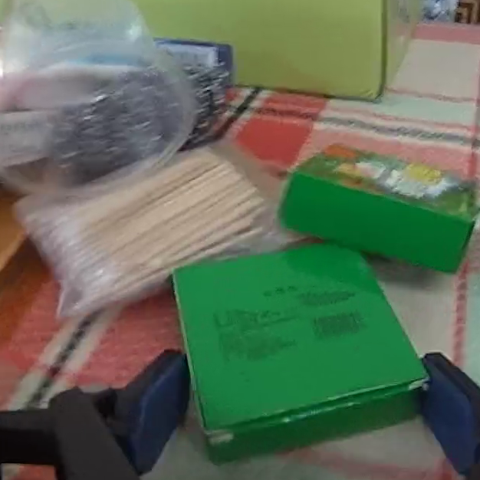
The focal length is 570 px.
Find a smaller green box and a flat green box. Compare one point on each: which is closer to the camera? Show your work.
Smaller green box: at (380, 206), depth ~ 17.1 cm
Flat green box: at (296, 334), depth ~ 13.5 cm
Depths: 13.5 < 17.1
Closer to the camera: flat green box
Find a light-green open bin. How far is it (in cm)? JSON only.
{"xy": [223, 11], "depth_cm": 27.5}
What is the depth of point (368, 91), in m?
0.286
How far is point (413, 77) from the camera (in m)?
0.320
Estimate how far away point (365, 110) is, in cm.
28.8
